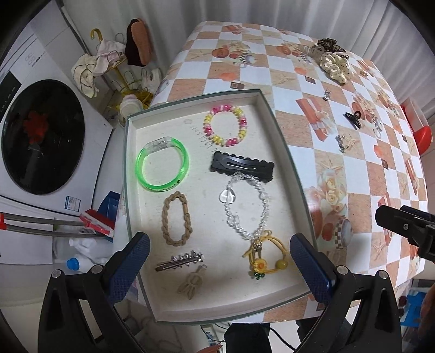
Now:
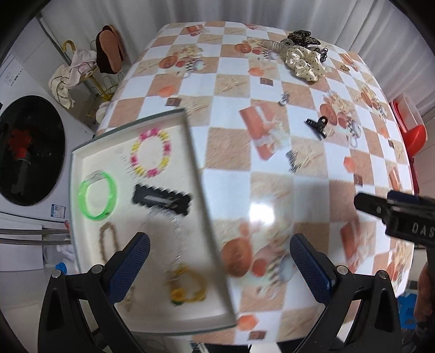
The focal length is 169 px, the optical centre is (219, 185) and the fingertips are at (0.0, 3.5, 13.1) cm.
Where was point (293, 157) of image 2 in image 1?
[340, 140]
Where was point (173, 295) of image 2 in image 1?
[255, 267]
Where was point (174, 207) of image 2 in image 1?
[258, 173]
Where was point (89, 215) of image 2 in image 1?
[150, 185]
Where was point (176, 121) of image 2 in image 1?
[248, 101]
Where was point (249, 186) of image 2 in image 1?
[314, 161]
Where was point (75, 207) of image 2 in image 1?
[130, 177]
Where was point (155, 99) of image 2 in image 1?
[218, 81]
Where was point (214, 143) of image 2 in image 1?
[281, 123]
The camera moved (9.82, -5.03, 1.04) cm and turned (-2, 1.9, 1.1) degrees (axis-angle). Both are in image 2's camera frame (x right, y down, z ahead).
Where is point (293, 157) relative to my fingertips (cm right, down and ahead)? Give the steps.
Same point in image 1: (340, 140)
Lens distortion: too large to triangulate
Depth by eye ≈ 23.0 cm
Right of the camera ≈ 10.9 cm
Down from the camera ≈ -4.2 cm
From the fingertips = (right, down, depth) - fingertips = (10.9, -4.2, 23.0) - (0.0, 3.5, 13.1) = (10.9, -7.7, 9.9) cm
Would the fingertips close on that exact spot? no
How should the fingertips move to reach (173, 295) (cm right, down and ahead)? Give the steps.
Same point in image 1: (255, 267)
Lens distortion: too large to triangulate
Depth by eye ≈ 17.7 cm
Right of the camera ≈ -5.9 cm
Down from the camera ≈ 14.2 cm
From the fingertips = (right, down, depth) - fingertips = (-5.9, 14.2, 17.7) - (0.0, 3.5, 13.1) = (-5.9, 10.7, 4.6) cm
Would the fingertips close on that exact spot? no
